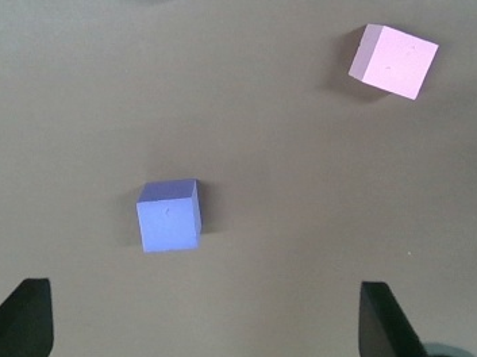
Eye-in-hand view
In the camera view, does sliding the light blue foam cube at (169, 210) toward the pink block at (391, 60) mean moving it left or right?

Right.

If the light blue foam cube at (169, 210) is towed to the left on screen, is it being pulled toward the pink block at (391, 60)?

No.

Were the photo printed and hung upside down on a wall, which of the light blue foam cube at (169, 210) or the pink block at (391, 60) would be seen nearer the floor?

The pink block.

